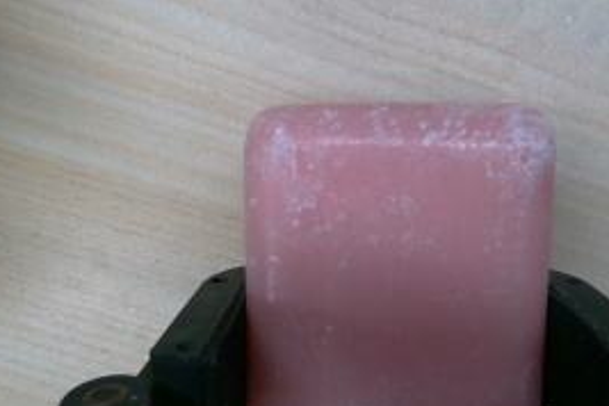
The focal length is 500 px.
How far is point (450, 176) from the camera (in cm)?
7.2
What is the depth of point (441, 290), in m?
0.074
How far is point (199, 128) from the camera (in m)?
0.111
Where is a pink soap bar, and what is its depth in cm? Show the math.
Pixel: (398, 190)
Opposite edges: (249, 320), (543, 320)
Size in pixels = 543 - 249 = 294 px
Actual size ≈ 4.6 cm
Depth = focal length × actual size / size in pixels = 500 × 4.6 / 294 = 7.8 cm
